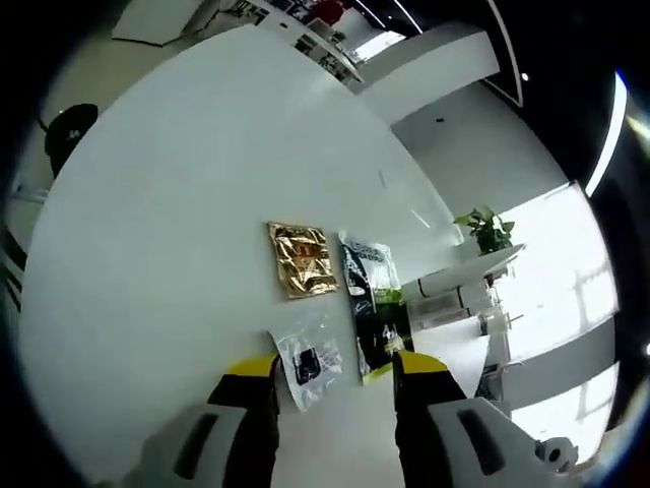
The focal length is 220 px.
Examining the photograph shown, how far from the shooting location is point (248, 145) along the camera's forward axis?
0.165m

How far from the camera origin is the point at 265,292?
13.3 cm

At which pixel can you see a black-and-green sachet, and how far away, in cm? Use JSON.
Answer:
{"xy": [377, 311], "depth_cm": 21.5}

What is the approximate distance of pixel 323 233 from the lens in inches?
7.97

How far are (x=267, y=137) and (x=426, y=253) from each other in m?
0.397

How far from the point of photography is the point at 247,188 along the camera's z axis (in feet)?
0.493

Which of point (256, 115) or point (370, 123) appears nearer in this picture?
point (256, 115)

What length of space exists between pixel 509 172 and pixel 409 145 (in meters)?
1.482

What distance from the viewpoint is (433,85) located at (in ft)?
5.550

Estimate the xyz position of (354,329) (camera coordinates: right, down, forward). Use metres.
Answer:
(0.018, 0.065, 0.186)

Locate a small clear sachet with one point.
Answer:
(307, 363)

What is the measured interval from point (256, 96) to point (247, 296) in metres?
0.244

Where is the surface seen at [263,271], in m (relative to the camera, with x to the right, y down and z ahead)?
(-0.047, 0.010, 0.138)

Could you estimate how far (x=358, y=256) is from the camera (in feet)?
0.746

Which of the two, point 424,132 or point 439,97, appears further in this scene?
point 424,132

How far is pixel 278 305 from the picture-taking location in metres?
0.136

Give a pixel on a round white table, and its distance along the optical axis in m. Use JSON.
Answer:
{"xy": [152, 234], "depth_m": 0.087}

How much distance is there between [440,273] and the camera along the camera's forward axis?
244mm

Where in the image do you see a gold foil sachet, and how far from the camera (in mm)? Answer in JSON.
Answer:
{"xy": [302, 259], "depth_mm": 170}

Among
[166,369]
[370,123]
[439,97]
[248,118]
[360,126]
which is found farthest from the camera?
[439,97]

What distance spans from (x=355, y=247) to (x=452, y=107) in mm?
3464
